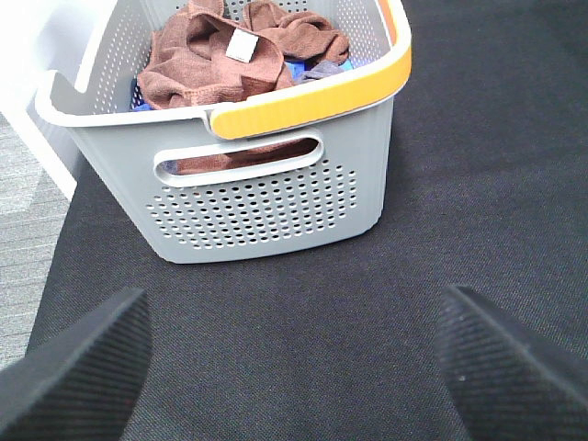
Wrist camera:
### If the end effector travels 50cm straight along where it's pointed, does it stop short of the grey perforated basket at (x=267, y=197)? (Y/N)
N.

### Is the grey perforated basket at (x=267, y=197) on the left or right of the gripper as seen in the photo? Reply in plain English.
To line up with the grey perforated basket at (x=267, y=197), the gripper must shift left.

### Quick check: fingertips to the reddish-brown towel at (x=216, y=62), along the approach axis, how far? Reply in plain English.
The fingertips would draw level with the reddish-brown towel at (x=216, y=62) after a forward move of 40.6cm.

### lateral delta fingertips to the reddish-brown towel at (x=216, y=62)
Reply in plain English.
The left/right gap between the gripper fingers and the reddish-brown towel at (x=216, y=62) measures 7.5cm to the left.

